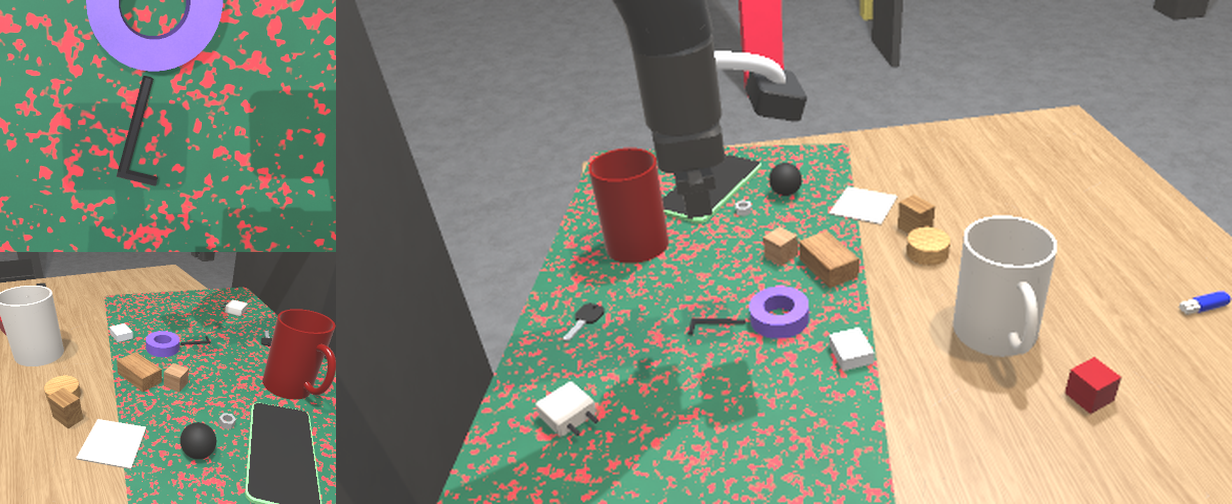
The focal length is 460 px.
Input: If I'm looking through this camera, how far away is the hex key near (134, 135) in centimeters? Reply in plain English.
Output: The hex key near (134, 135) sits about 23.8 cm away.
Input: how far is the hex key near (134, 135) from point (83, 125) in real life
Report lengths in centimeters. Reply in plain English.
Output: 2.8 cm or so.
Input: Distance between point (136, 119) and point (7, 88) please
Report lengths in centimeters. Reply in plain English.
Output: Best guess: 6.8 cm.
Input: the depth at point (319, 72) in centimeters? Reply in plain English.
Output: About 24.0 cm from the camera.
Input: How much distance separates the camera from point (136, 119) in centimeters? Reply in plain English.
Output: 23.6 cm, roughly.
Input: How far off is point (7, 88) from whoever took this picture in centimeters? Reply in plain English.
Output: I'd say 23.2 cm.
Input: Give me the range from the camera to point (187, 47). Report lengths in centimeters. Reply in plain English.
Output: Roughly 21.3 cm from the viewpoint.
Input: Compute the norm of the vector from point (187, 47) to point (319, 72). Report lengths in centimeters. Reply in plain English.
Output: Somewhere around 7.3 cm.
